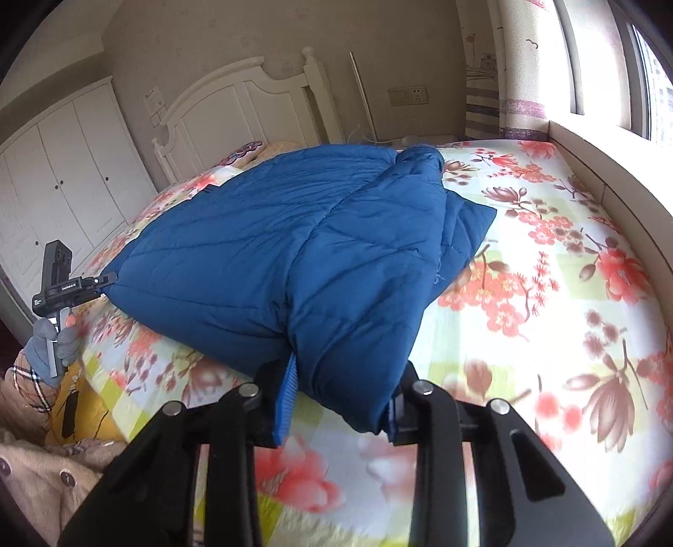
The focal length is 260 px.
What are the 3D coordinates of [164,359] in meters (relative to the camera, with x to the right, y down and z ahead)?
(-0.170, 0.082, 0.206)

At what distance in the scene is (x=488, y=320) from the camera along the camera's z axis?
16.3 centimetres

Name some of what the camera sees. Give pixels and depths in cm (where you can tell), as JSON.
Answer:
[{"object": "ledge", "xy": [610, 168]}, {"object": "jacket", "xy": [273, 252]}, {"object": "white headboard", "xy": [252, 104], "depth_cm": 113.4}]

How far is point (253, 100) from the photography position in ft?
3.656

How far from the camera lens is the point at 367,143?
1.131 m

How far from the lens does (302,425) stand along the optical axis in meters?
0.135

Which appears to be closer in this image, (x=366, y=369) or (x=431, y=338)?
(x=366, y=369)

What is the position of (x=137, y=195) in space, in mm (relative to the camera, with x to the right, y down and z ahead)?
(-1869, -761, 1825)

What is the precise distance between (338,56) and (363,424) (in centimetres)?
132.3

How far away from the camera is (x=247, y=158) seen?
1.093 metres

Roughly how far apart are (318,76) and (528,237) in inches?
46.00

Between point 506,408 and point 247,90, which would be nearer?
point 506,408

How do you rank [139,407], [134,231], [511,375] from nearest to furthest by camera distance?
[511,375] < [139,407] < [134,231]

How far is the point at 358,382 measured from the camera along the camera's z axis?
0.085m

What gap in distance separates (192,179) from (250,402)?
0.835 m

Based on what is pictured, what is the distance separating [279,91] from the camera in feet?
3.430

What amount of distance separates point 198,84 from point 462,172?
63.77 inches

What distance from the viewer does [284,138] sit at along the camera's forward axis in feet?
4.062
